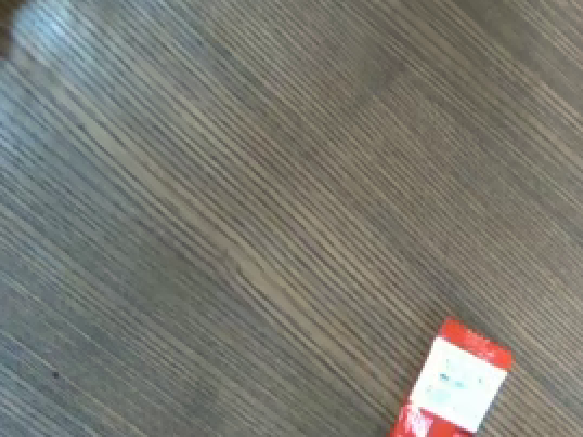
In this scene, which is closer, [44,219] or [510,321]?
[44,219]

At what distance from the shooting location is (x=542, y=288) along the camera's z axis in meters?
0.27

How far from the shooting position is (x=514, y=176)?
0.865ft

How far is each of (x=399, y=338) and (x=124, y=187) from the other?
112 millimetres

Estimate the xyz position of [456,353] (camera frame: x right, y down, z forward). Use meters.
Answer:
(0.060, 0.049, 0.254)

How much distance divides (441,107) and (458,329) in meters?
0.08

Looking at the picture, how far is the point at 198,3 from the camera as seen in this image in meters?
0.25

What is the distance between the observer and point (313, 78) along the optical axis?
9.93 inches

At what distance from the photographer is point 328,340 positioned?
0.26 meters

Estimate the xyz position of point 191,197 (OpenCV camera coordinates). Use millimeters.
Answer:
(-34, -7, 248)

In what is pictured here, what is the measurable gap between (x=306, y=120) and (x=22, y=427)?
140mm

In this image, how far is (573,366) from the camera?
10.57 inches

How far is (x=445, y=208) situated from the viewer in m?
0.26

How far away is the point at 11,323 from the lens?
0.24m

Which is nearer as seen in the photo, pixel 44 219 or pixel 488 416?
pixel 44 219

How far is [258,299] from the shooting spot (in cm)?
25.2

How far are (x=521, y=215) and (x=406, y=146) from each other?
0.173 feet

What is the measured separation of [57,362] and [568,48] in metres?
0.22

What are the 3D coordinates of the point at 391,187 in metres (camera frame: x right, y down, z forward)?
(0.037, -0.012, 0.257)

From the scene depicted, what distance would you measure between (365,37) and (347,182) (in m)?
0.05
